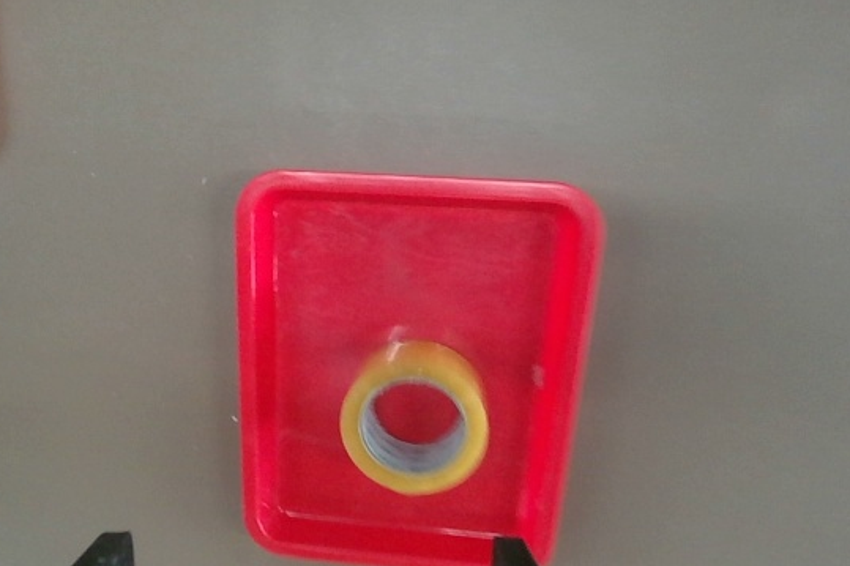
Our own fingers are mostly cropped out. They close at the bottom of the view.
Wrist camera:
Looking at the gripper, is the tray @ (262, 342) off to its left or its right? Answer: left
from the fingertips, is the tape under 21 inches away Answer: yes
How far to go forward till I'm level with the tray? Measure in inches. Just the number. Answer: 13.2
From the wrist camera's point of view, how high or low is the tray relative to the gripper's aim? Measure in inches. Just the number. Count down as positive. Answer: -0.4
